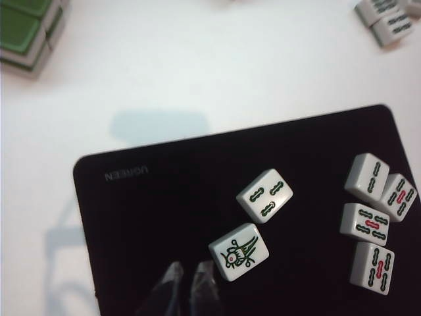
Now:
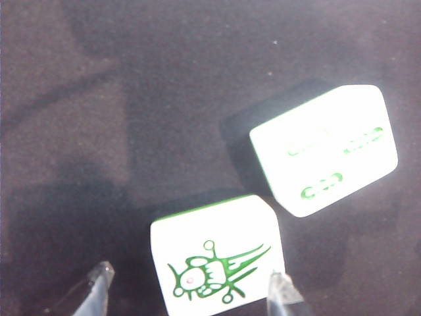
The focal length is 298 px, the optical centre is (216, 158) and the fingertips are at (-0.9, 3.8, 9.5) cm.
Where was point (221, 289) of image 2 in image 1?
[244, 260]
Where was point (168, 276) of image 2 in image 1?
[222, 258]
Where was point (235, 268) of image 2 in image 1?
[247, 249]
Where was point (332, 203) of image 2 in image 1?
[273, 215]
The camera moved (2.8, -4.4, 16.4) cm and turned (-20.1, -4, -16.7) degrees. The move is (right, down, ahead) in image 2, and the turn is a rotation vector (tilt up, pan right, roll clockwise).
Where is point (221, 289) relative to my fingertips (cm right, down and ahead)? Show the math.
Match in image 1: (244, 260)
Lens distortion: small
Without the rotation = (244, 260) rotated by (20.1, 4, 16.7) degrees = (249, 160)
Disparity in y = 160 − 289 = -129 px
Pixels from centre = 160 − 158 = 2 px
Depth = (focal length × move down − pixels from centre × move ahead) / disparity = (298 × (-4.4) − 2 × 16.4) / (-129) = (-1311.2 − 32.8) / (-129) = -1344 / (-129) = 10.4 cm
Right of the camera = (x − centre x) × depth / focal length = (221 − 216) × 10.4 / 298 = 0.2 cm
Down from the camera = (y − centre y) × depth / focal length = (289 − 158) × 10.4 / 298 = 4.6 cm
From the fingertips = (right, down, depth) − fingertips = (0.2, 4.6, 10.4) − (-0.9, 3.8, 9.5) = (1.1, 0.8, 0.9) cm
If I closed now, would that point be between the fingertips? maybe
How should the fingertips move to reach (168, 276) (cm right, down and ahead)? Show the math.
Match in image 1: (222, 258)
Lens distortion: small
Without the rotation = (222, 258) rotated by (20.1, 4, 16.7) degrees = (229, 152)
Disparity in y = 152 − 276 = -124 px
Pixels from centre = 152 − 158 = -6 px
Depth = (focal length × move down − pixels from centre × move ahead) / disparity = (298 × (-4.4) − (-6) × 16.4) / (-124) = (-1311.2 − (-98.4)) / (-124) = -1212.8 / (-124) = 9.8 cm
Right of the camera = (x − centre x) × depth / focal length = (168 − 216) × 9.8 / 298 = -1.6 cm
Down from the camera = (y − centre y) × depth / focal length = (276 − 158) × 9.8 / 298 = 3.9 cm
From the fingertips = (right, down, depth) − fingertips = (-1.6, 3.9, 9.8) − (-0.9, 3.8, 9.5) = (-0.7, 0.1, 0.3) cm
If I closed now, would that point be between the fingertips? yes
